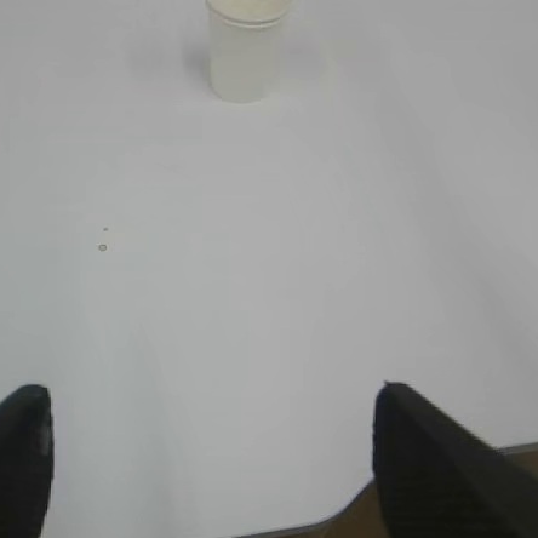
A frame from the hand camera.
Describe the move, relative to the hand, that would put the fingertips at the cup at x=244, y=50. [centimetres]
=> right by 2.9, up by 6.5, forward by 42.8
